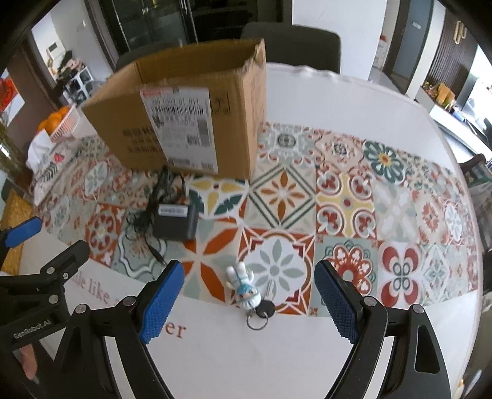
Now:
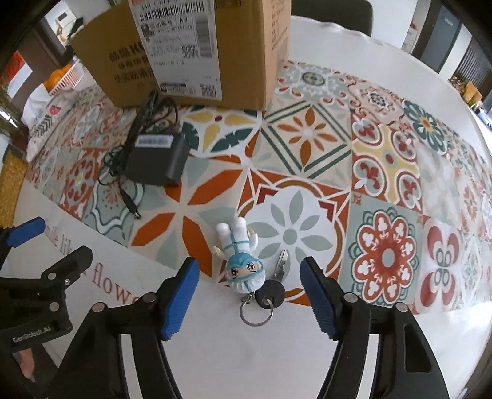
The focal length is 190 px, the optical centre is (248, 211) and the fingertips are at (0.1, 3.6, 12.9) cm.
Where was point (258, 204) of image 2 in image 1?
[251, 251]
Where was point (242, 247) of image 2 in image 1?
[244, 281]
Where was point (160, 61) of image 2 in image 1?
[168, 143]
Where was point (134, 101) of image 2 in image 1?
[144, 166]
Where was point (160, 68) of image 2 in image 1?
[169, 148]
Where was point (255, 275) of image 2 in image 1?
[255, 297]
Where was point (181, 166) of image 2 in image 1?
[195, 227]
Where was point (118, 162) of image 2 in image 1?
[143, 223]
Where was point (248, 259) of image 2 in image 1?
[249, 288]
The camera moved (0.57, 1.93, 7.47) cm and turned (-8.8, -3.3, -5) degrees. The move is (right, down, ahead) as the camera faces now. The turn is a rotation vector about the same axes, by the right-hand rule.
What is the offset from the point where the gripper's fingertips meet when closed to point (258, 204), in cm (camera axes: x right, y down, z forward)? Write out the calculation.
Match in image 1: (251, 251)
Lens distortion: small
With the camera's turn undone = (251, 251) rotated by (8.8, 3.3, 5) degrees = (260, 222)
Parallax in y = 222 − 204 = 18 px
Pixels from centre = 222 − 211 = 11 px
Depth = (focal length × move down − pixels from centre × move ahead) ÷ parallax = (190 × 1.93 − 11 × 7.47) ÷ 18 = (366.7 − 82.17) ÷ 18 = 284.53 ÷ 18 = 15.8 cm
Right of the camera = (x − centre x) × depth ÷ focal length = (258 − 248) × 15.8 ÷ 190 = 0.8 cm
Down from the camera = (y − centre y) × depth ÷ focal length = (204 − 211) × 15.8 ÷ 190 = -0.6 cm
Offset = (right, down, depth) − fingertips = (0.8, -0.6, 15.8) − (0.1, 3.6, 12.9) = (0.7, -4.2, 2.9) cm
Would closing now pinch that exact spot? no
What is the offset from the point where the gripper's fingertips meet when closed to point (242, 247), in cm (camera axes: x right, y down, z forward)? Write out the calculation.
Match in image 1: (244, 281)
Lens distortion: small
With the camera's turn undone = (244, 281) rotated by (8.8, 3.3, 5) degrees = (250, 249)
Parallax in x = 250 − 242 = 8 px, too small to triangulate
Depth ≈ 12.3 cm
Right of the camera = (x − centre x) × depth ÷ focal length = (242 − 248) × 12.3 ÷ 190 = -0.4 cm
Down from the camera = (y − centre y) × depth ÷ focal length = (247 − 211) × 12.3 ÷ 190 = 2.3 cm
Offset = (right, down, depth) − fingertips = (-0.4, 2.3, 12.3) − (0.1, 3.6, 12.9) = (-0.5, -1.3, -0.6) cm
Would closing now pinch that exact spot? maybe
